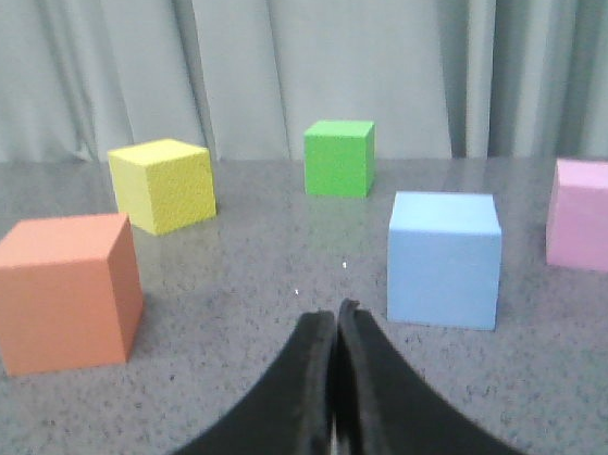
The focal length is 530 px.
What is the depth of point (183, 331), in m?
0.314
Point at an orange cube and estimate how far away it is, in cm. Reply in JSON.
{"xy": [64, 295], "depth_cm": 26.9}
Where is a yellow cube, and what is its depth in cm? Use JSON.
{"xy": [163, 176], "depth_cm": 43.4}
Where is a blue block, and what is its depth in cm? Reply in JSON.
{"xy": [444, 247], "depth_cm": 29.6}
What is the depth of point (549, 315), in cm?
32.1
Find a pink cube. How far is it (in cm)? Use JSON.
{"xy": [606, 207], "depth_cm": 35.2}
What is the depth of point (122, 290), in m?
0.291
